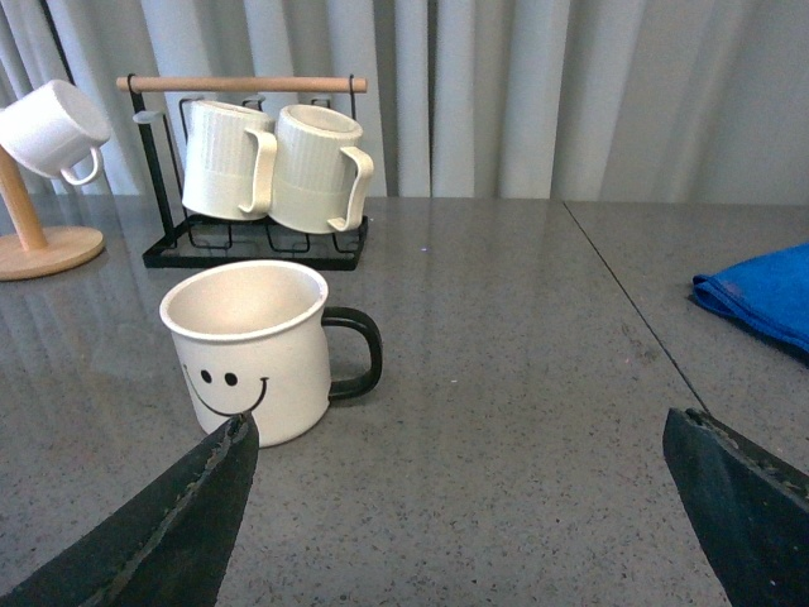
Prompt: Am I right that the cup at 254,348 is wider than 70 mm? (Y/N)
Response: Y

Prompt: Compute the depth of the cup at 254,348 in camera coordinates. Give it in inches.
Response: 10.4 in

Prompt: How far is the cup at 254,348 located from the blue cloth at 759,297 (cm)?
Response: 41.1 cm

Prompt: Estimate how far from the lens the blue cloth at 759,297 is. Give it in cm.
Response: 42.2 cm

